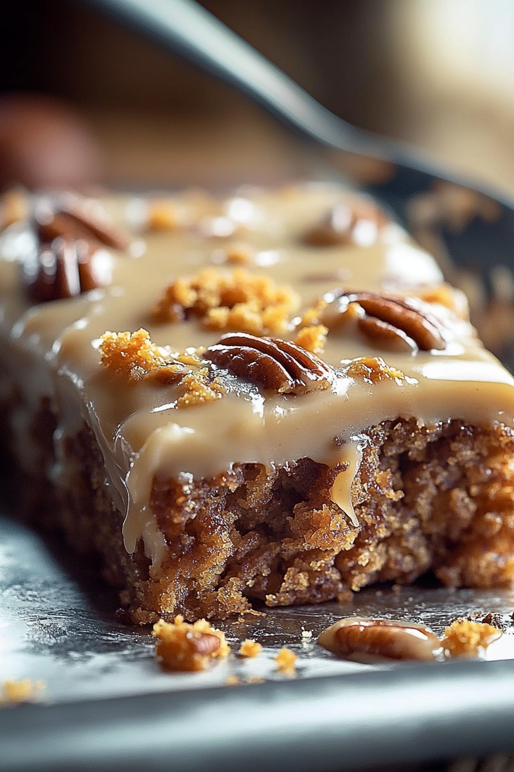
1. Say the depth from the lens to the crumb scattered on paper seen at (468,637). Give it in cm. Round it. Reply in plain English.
The picture puts the crumb scattered on paper seen at (468,637) at a depth of 31 cm.
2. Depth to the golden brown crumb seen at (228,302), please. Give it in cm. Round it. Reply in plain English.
In this image, the depth of the golden brown crumb seen at (228,302) is roughly 37 cm.
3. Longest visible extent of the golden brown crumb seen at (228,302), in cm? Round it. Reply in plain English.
The estimated length of the golden brown crumb seen at (228,302) is 3 cm.
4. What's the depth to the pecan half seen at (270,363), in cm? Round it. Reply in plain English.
The pecan half seen at (270,363) appears at a camera distance of 32 cm.
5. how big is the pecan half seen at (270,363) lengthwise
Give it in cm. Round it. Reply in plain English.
From one end to the other, the pecan half seen at (270,363) is roughly 3 cm.
